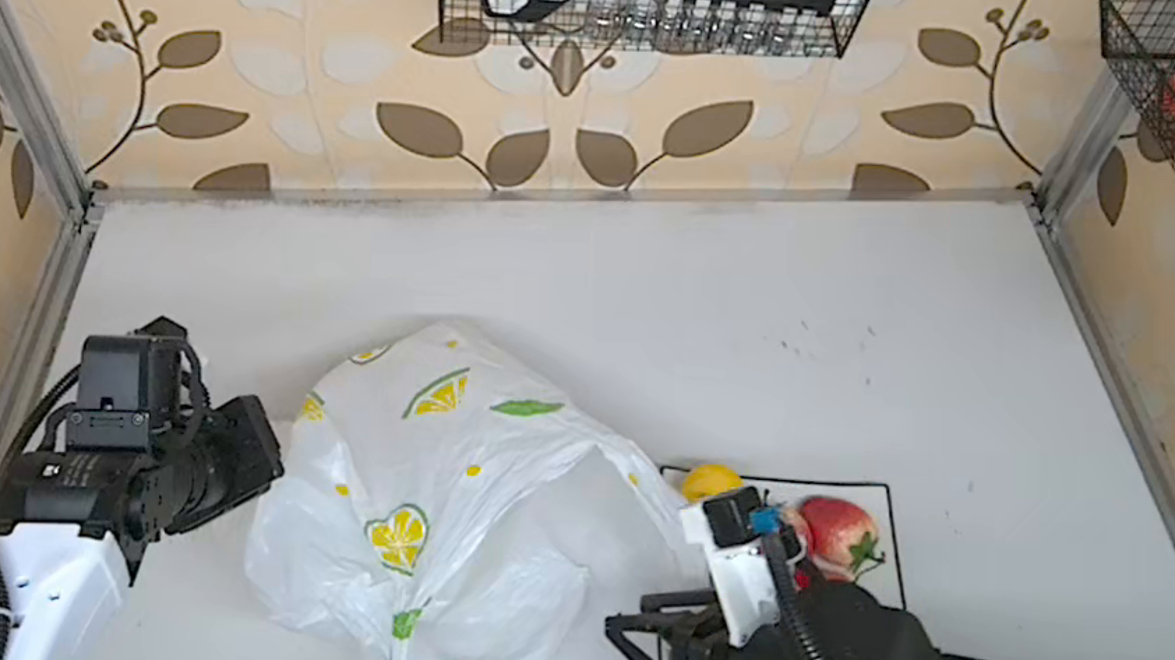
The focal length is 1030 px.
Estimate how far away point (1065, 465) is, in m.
0.993
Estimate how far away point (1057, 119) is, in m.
1.174
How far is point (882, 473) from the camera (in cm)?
99.1
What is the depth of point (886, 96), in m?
1.148
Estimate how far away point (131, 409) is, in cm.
61.4
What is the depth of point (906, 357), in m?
1.084
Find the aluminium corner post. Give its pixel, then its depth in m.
(1093, 134), 1.171 m
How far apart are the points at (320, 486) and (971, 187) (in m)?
0.895
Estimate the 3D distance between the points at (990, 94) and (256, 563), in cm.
92.8
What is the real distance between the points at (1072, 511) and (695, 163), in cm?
53.9
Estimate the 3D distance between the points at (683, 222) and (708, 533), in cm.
61.3
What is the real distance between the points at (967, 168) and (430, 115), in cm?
64.8
